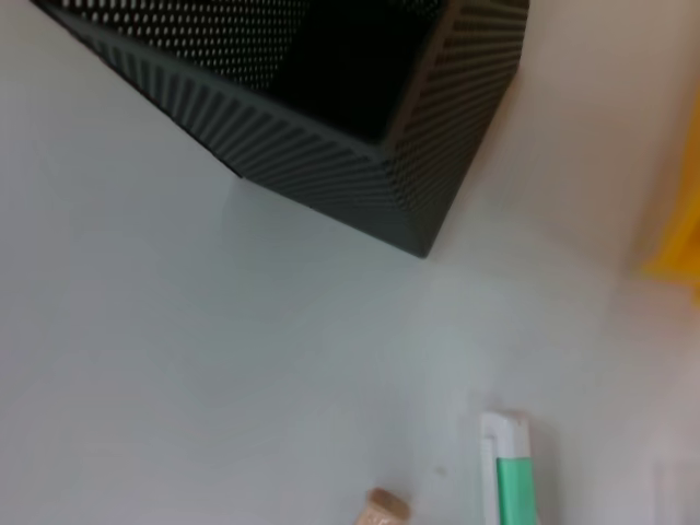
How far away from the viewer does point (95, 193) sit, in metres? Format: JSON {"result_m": 0.231}
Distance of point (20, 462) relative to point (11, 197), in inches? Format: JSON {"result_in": 3.6}
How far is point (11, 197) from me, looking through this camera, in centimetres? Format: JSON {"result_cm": 23.6}
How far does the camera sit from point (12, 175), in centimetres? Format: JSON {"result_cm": 23.7}
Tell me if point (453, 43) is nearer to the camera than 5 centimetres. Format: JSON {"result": false}
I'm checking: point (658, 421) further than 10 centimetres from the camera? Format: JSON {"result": true}
